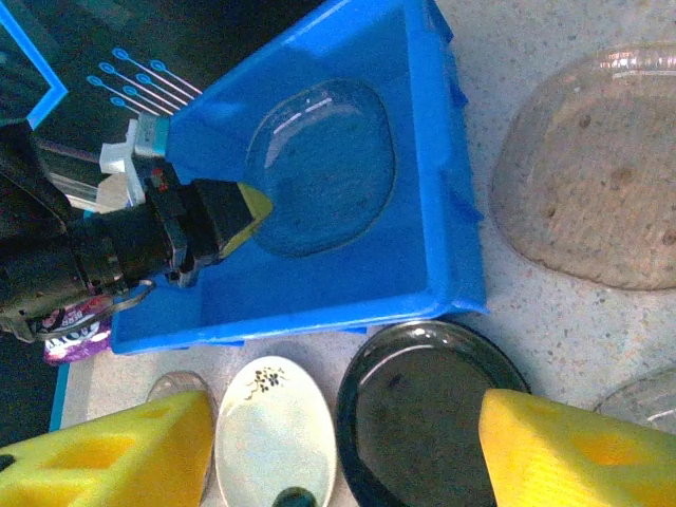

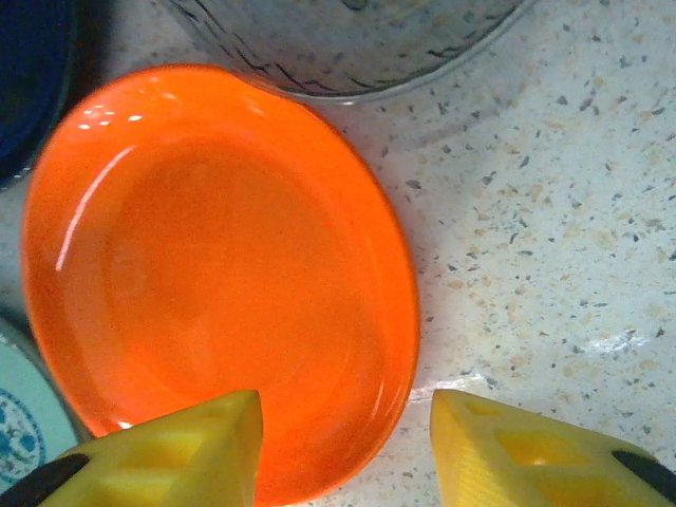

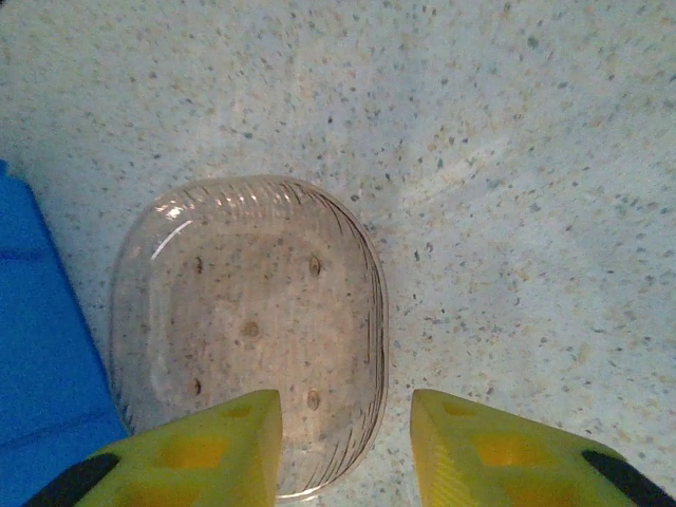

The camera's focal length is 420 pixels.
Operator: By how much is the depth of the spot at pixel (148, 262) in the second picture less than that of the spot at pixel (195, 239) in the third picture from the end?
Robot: 15.5 cm.
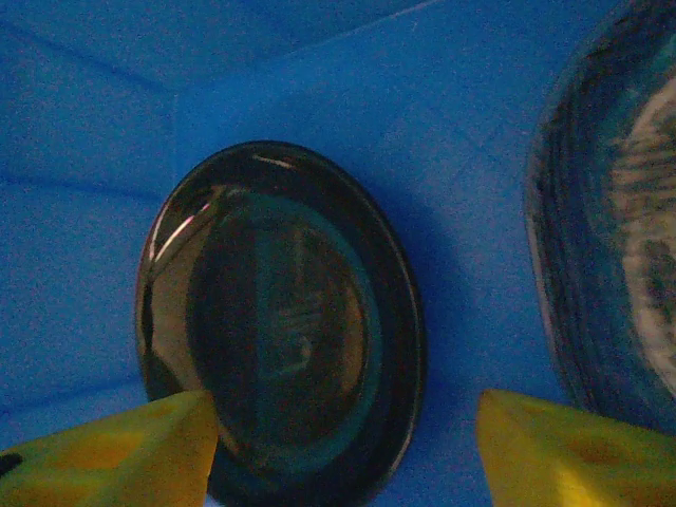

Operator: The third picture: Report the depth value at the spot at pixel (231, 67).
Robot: Approx. 21.6 cm.
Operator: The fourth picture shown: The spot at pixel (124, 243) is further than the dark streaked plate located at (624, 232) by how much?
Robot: Approx. 10.0 cm.
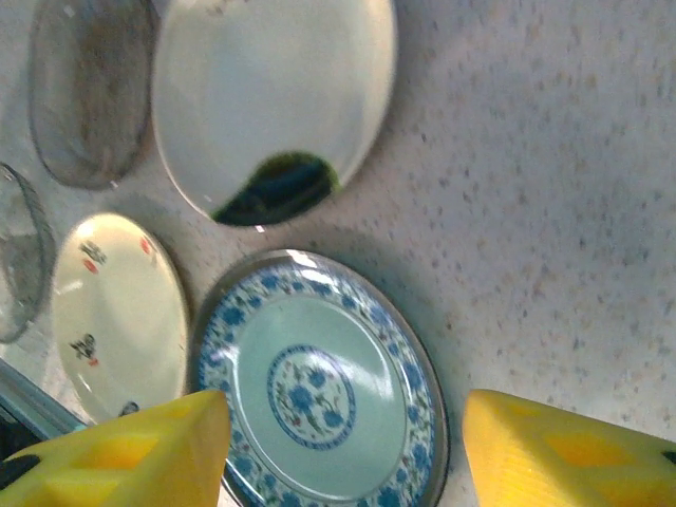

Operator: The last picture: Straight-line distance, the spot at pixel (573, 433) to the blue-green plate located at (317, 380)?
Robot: Approx. 15.1 cm.
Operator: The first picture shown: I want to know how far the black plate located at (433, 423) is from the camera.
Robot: Approx. 28.4 cm.
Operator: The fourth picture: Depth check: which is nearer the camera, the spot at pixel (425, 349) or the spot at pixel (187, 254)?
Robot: The spot at pixel (425, 349).
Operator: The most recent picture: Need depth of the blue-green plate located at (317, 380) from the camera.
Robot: Approx. 20.8 cm.
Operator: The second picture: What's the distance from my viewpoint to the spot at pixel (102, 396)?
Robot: Approx. 16.4 cm.
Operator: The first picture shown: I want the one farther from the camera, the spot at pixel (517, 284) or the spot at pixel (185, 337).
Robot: The spot at pixel (185, 337).
